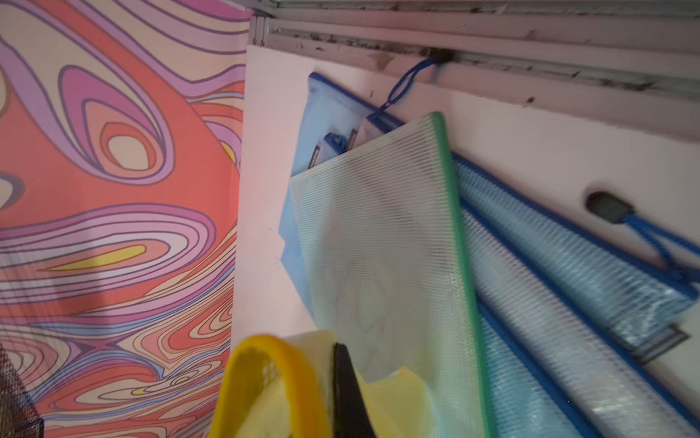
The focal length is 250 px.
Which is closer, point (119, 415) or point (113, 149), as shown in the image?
point (113, 149)

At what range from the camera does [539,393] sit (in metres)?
0.167

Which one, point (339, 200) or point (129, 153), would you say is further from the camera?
point (129, 153)

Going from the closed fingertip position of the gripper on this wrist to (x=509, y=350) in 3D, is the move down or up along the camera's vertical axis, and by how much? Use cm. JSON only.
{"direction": "down", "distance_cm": 3.8}

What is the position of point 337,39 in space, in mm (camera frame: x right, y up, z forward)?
(-2, 205, 300)

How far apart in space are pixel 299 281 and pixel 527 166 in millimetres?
331

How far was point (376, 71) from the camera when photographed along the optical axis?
0.807ft

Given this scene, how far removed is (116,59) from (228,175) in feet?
0.792

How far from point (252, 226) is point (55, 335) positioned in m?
0.441

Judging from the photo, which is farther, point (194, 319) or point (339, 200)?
point (194, 319)

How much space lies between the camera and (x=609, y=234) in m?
0.140

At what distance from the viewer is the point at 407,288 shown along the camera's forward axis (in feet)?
0.788

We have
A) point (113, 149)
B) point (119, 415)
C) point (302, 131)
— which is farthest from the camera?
point (119, 415)

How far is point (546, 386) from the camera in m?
0.163

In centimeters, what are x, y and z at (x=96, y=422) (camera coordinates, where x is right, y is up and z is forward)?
(-64.1, -50.2, 64.4)

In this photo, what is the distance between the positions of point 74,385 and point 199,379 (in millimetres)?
313

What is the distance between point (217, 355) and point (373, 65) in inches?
35.16

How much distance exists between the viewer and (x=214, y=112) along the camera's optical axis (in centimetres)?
47.7

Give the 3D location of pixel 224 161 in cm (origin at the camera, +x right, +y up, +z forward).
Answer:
(-24.9, 11.7, 53.0)

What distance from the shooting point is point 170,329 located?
64.6 centimetres

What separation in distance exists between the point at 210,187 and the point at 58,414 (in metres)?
0.621

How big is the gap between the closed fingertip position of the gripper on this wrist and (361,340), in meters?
0.231

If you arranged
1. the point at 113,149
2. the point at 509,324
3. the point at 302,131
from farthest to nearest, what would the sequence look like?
the point at 113,149, the point at 302,131, the point at 509,324

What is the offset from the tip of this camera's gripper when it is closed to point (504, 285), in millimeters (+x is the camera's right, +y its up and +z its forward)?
(113, 7, 80)

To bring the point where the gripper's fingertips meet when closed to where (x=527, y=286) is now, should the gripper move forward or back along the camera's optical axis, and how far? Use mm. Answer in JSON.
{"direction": "forward", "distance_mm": 69}

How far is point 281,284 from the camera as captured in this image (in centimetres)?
45.3

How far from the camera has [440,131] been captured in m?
0.187
